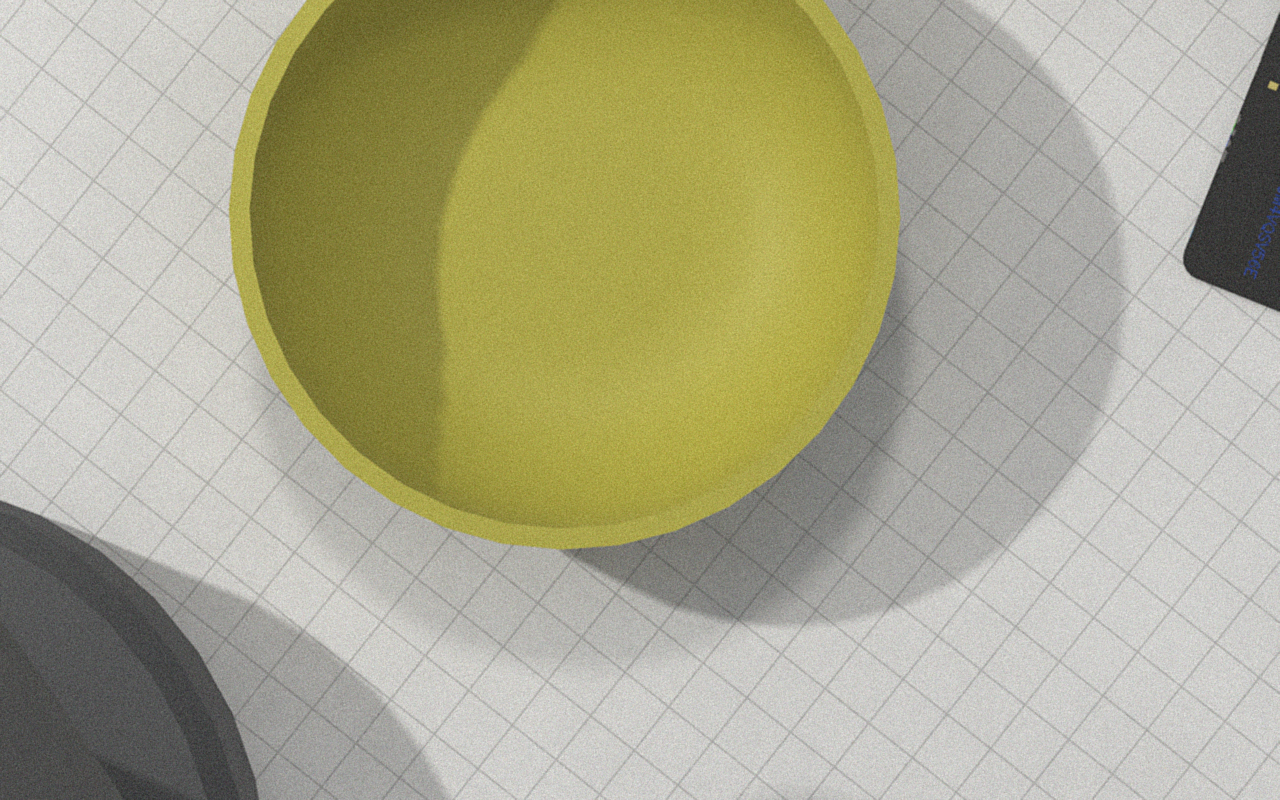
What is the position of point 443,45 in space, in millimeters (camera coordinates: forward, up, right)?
(618, 53, -29)

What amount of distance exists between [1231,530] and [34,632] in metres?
0.179

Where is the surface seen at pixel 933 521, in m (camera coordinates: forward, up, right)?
(0.623, -0.018, 0.044)

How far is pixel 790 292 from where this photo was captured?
0.615m

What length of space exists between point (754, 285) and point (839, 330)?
20 millimetres

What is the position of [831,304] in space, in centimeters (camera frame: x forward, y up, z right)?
(60.8, 1.4, 2.8)

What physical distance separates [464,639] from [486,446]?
31mm

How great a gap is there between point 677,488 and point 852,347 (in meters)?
0.033

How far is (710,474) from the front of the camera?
1.982 feet

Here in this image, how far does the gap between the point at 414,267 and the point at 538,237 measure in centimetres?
1.9

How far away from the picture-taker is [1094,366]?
624 millimetres

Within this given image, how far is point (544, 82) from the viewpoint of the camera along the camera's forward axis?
62.1 centimetres

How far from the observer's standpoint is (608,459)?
24.17 inches

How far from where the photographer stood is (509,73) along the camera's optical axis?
24.45 inches

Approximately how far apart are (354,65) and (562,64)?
3.2 centimetres

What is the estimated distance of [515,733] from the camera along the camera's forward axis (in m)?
0.623

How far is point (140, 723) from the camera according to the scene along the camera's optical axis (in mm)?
588

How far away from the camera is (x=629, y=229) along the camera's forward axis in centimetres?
62.0
